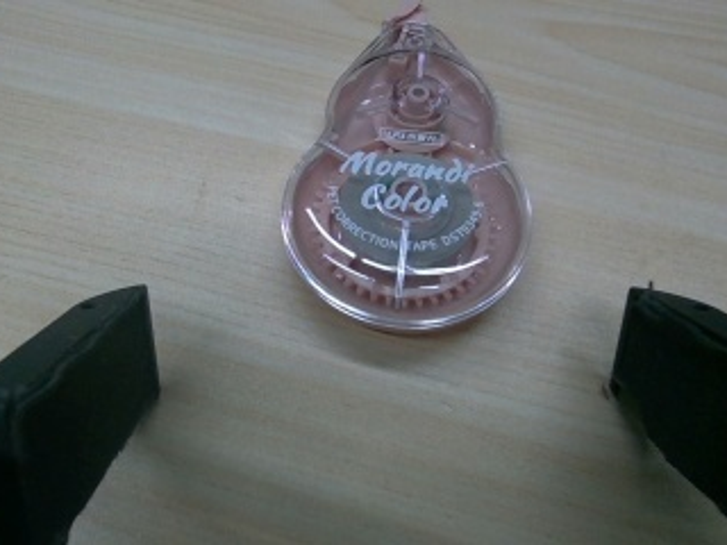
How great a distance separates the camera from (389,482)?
9.4 cm

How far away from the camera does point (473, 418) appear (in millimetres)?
100

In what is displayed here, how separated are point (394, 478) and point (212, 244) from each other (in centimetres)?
6.6

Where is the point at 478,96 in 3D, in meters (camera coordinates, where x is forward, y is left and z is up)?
(0.124, -0.028, 0.044)

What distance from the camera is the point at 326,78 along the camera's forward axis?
0.141 metres

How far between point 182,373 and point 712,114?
15.4cm

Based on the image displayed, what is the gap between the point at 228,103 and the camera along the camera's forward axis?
0.135m

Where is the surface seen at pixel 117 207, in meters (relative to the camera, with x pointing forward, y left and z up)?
(0.119, 0.061, 0.016)

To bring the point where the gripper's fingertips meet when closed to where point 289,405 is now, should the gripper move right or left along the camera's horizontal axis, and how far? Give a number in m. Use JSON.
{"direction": "left", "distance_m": 0.018}

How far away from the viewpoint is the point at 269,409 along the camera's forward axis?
0.324 ft

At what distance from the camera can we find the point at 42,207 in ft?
0.386

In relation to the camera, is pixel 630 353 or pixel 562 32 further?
pixel 562 32

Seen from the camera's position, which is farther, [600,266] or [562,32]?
[562,32]

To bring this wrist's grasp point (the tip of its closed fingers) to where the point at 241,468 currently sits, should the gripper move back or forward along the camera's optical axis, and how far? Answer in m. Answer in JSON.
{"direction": "back", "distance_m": 0.019}

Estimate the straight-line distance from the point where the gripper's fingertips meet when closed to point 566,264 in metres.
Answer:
0.045

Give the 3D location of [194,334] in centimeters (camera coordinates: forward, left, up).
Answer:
(10.5, 3.7, -1.4)

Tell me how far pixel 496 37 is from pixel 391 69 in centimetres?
4.8

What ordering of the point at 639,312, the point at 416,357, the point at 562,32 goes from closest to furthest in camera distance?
the point at 639,312
the point at 416,357
the point at 562,32

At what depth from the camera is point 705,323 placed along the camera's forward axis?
7.4 centimetres

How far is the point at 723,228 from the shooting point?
12.4cm

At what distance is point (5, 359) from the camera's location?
6.0cm

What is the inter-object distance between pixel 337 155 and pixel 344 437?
0.060m

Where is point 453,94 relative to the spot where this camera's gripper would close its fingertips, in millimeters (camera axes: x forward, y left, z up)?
(9, -18, 52)

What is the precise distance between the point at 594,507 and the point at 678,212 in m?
0.075

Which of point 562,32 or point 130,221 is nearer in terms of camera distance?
point 130,221

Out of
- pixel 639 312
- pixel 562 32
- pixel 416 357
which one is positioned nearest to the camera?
pixel 639 312

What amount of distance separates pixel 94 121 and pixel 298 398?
9.5cm
